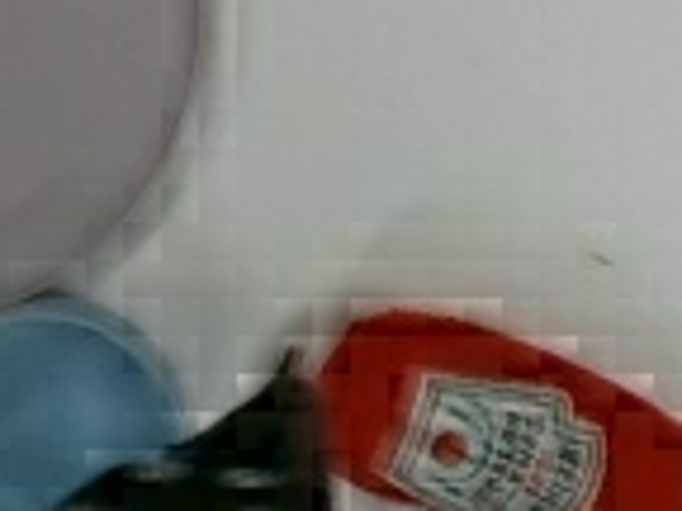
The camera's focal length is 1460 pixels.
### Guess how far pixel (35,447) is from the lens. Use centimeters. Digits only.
56.6

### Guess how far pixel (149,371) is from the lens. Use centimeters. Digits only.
56.7

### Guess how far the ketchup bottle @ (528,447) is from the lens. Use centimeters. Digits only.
56.0

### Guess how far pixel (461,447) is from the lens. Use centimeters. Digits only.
55.9

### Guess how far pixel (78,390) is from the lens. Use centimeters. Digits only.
56.6

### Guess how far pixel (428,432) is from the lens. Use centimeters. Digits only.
56.0

